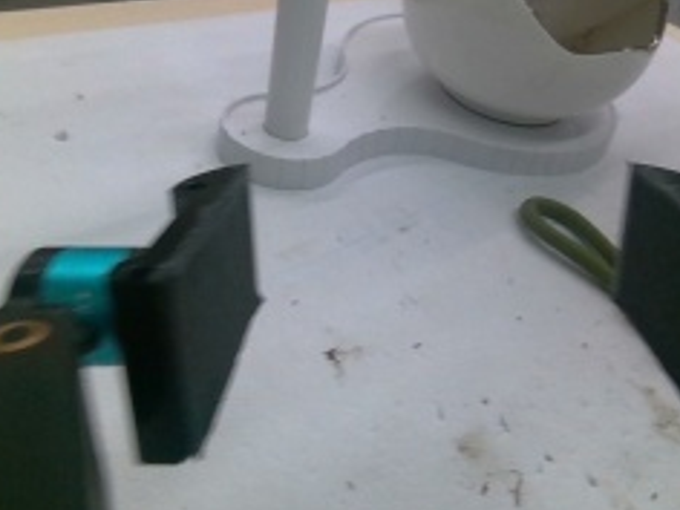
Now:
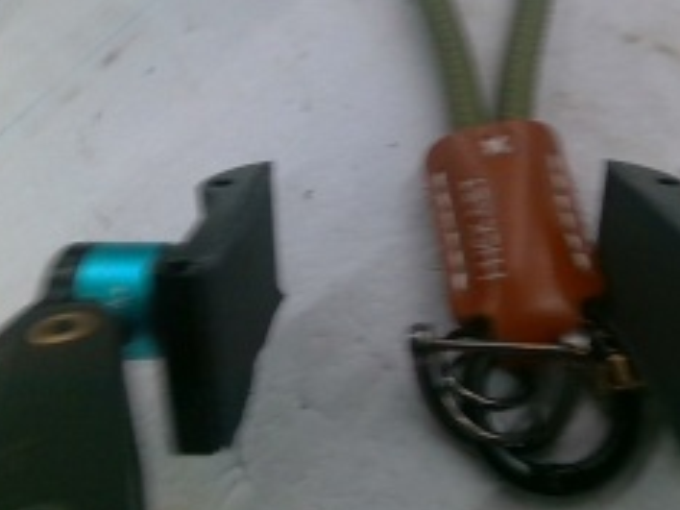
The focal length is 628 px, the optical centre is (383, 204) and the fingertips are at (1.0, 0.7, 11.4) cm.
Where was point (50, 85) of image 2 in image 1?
[371, 231]
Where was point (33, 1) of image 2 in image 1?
[353, 189]
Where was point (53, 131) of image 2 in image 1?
[376, 252]
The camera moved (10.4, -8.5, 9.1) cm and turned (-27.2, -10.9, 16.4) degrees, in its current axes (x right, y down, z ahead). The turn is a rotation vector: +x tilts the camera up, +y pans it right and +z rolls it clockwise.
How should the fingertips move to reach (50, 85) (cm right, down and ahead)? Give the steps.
In image 1: (371, 231)
Lens distortion: small
Corrected for the turn = (371, 231) rotated by (27.2, 10.9, -16.4) degrees = (459, -100)
Shift in x = 459 - 50 = 409 px
Pixels from centre = 459 - 383 = 76 px
Depth = (focal length * move right - pixels from centre * move ahead) / shift = (628 * 10.4 - 76 * 9.1) / 409 = (6531.2 - 691.6) / 409 = 5839.6 / 409 = 14.3 cm
Right of the camera = (x - centre x) * depth / focal length = (50 - 383) * 14.3 / 628 = -7.6 cm
Down from the camera = (y - centre y) * depth / focal length = (85 - 204) * 14.3 / 628 = -2.7 cm
From the fingertips = (right, down, depth) - fingertips = (-7.6, -2.7, 14.3) - (1.0, 0.7, 11.4) = (-8.6, -3.4, 2.9) cm
Would the fingertips close on that exact spot? no
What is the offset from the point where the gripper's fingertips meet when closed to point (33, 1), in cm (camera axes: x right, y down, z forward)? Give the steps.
In image 1: (353, 189)
Lens distortion: small
Corrected for the turn = (353, 189) rotated by (27.2, 10.9, -16.4) degrees = (427, -144)
Shift in x = 427 - 33 = 394 px
Pixels from centre = 427 - 383 = 44 px
Depth = (focal length * move right - pixels from centre * move ahead) / shift = (628 * 10.4 - 44 * 9.1) / 394 = (6531.2 - 400.4) / 394 = 6130.8 / 394 = 15.6 cm
Right of the camera = (x - centre x) * depth / focal length = (33 - 383) * 15.6 / 628 = -8.7 cm
Down from the camera = (y - centre y) * depth / focal length = (1 - 204) * 15.6 / 628 = -5.0 cm
From the fingertips = (right, down, depth) - fingertips = (-8.7, -5.0, 15.6) - (1.0, 0.7, 11.4) = (-9.7, -5.7, 4.2) cm
Would the fingertips close on that exact spot? no
